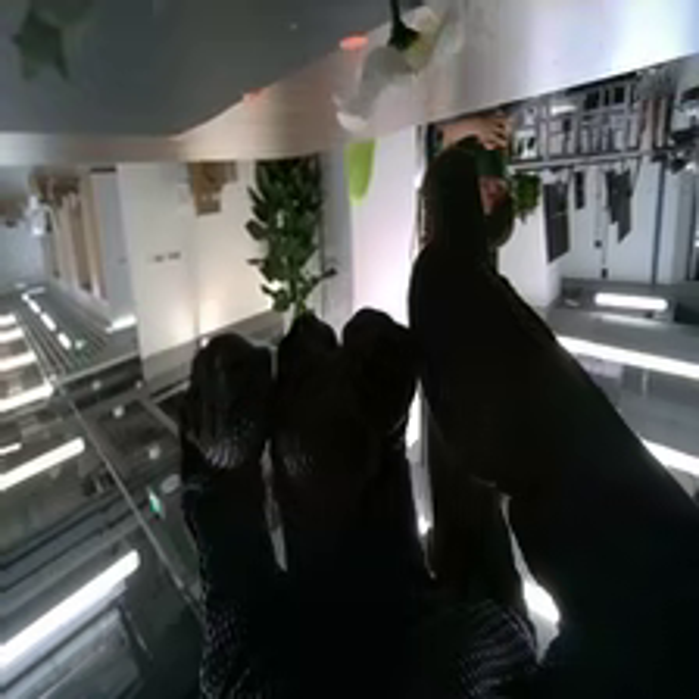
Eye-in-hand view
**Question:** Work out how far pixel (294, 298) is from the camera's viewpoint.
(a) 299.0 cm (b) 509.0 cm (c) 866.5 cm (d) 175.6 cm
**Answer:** (a)

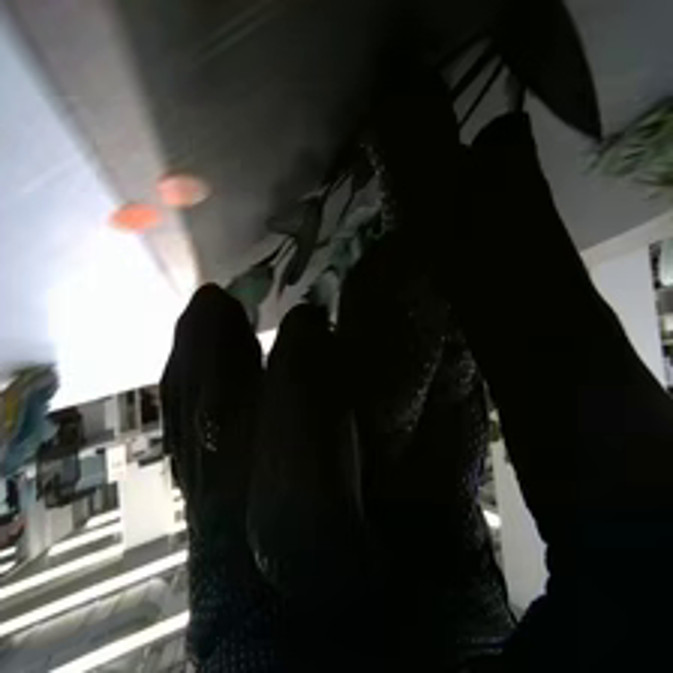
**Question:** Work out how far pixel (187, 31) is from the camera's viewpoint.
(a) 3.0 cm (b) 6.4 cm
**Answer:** (b)

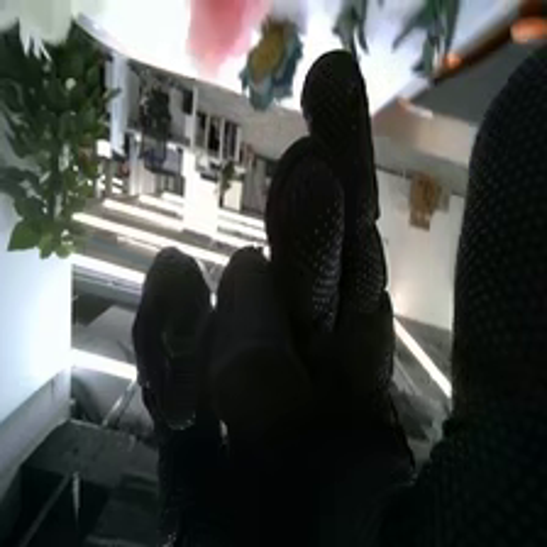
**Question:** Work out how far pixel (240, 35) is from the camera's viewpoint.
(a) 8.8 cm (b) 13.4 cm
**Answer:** (b)

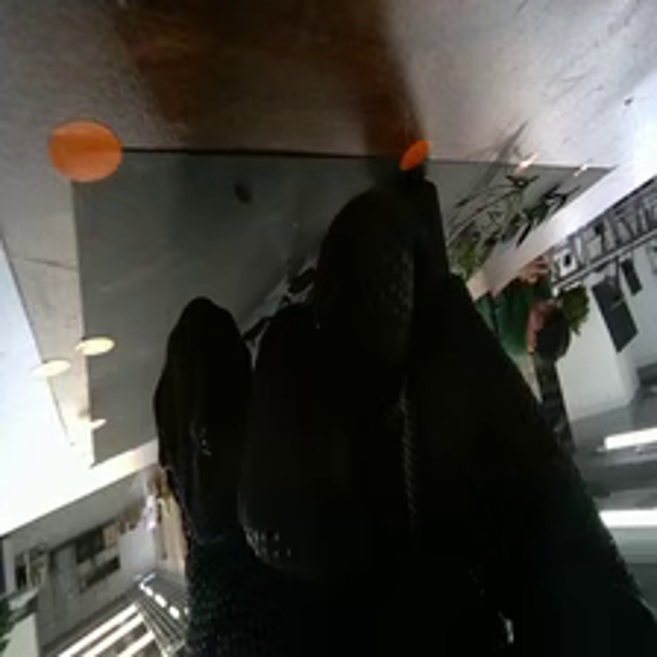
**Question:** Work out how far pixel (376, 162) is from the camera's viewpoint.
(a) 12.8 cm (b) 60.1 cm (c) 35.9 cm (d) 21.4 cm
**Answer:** (a)

